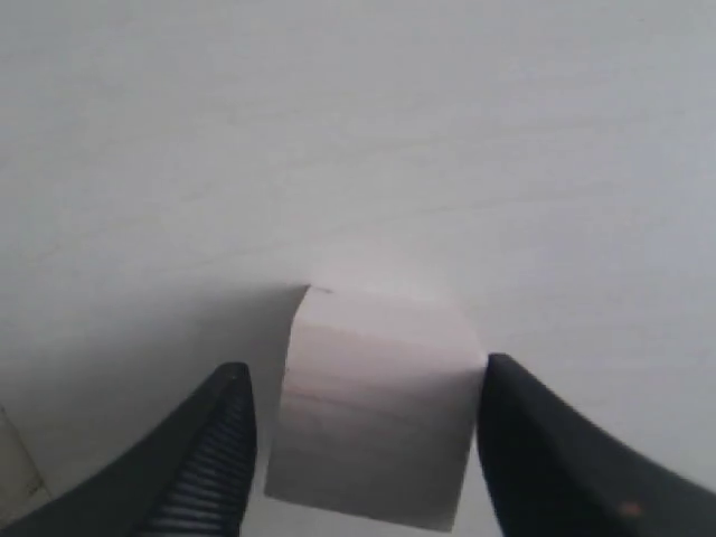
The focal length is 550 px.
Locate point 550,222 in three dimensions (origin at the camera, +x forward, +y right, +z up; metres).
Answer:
(0.145, 0.051, 0.006)

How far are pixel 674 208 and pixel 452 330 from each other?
0.069 m

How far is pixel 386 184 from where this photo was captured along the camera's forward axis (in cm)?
14.5

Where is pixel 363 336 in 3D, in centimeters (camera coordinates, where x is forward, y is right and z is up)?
(11.2, 0.1, -1.8)

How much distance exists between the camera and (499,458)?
11.2 cm

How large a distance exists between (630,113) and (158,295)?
0.132 meters

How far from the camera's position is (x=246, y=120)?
0.473 feet

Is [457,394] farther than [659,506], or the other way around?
[457,394]

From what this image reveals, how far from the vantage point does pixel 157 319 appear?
0.152 metres

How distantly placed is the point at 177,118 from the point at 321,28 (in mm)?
44

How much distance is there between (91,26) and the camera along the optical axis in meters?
0.143

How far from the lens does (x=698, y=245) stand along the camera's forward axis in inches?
5.69

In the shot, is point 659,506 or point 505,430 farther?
point 505,430

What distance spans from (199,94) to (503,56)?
0.258 ft

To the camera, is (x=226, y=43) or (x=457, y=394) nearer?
(x=457, y=394)

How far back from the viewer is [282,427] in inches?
4.46

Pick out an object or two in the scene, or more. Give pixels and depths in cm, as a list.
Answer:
- smallest pale cube (375, 408): 11.2 cm

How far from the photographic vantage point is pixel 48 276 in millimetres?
151
